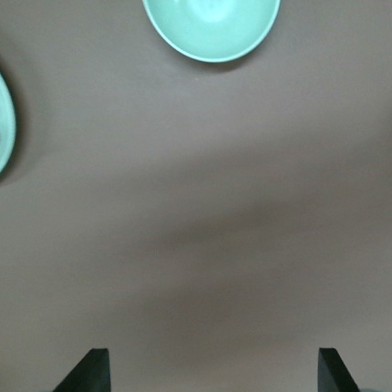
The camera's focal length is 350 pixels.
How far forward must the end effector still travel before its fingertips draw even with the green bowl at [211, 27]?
24 cm
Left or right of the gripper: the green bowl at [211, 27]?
left
